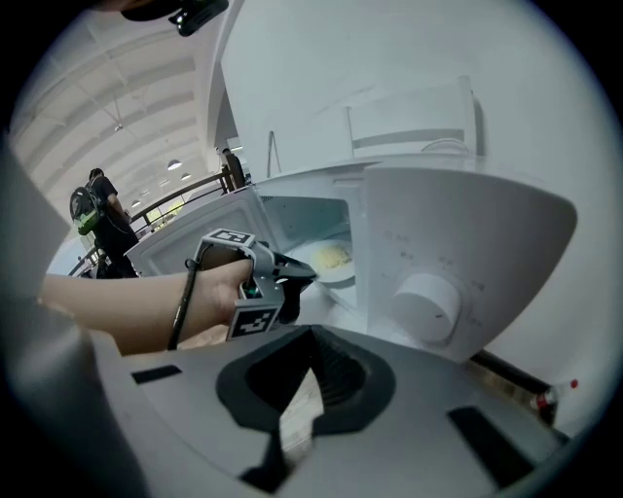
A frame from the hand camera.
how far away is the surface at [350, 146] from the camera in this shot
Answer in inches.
15.7 inches
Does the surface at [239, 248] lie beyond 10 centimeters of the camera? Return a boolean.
true
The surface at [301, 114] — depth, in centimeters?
48.7 centimeters
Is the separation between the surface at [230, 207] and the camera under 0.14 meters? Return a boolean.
false
